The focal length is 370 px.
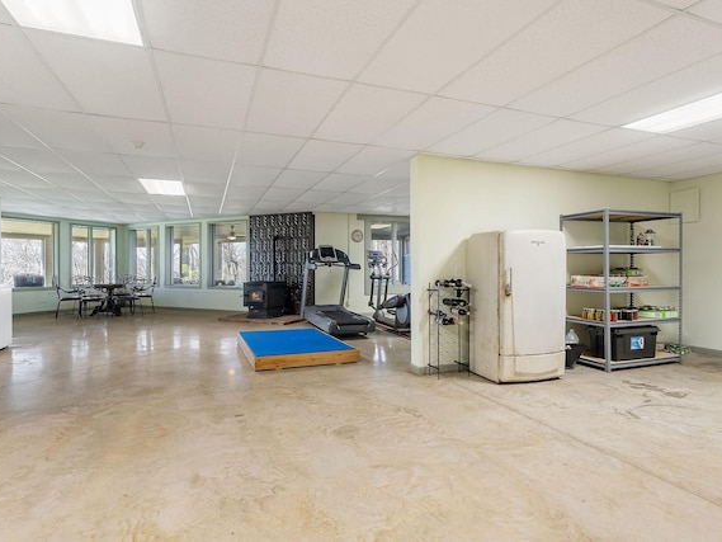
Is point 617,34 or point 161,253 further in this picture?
point 161,253

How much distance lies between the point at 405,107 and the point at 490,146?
1467 mm

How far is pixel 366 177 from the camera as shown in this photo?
546 centimetres

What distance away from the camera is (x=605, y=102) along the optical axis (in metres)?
3.06

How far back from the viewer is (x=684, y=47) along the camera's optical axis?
91.6 inches

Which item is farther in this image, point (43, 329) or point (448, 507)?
point (43, 329)

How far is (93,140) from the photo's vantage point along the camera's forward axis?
370 cm

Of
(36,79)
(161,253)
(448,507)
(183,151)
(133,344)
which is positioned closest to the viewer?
(448,507)

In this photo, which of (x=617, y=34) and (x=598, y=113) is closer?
(x=617, y=34)

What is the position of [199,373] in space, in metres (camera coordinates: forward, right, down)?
(4.35, -1.92, 1.22)

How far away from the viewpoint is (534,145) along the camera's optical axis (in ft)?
13.4

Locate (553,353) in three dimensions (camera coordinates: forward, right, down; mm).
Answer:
(4228, 2132, 916)

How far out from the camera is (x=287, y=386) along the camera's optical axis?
3.94 meters

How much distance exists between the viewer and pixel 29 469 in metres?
2.25

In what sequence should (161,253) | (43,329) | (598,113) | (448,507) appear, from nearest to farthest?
(448,507)
(598,113)
(43,329)
(161,253)

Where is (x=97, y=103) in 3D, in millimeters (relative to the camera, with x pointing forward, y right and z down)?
(2892, -2113, -1339)

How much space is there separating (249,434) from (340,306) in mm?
5514

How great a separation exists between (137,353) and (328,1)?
531cm

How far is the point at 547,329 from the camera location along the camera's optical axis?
13.8 ft

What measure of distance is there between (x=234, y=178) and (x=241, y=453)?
4098 mm

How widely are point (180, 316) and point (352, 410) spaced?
7325mm

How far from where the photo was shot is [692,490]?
2.17 metres

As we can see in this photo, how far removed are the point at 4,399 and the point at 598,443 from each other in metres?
5.13
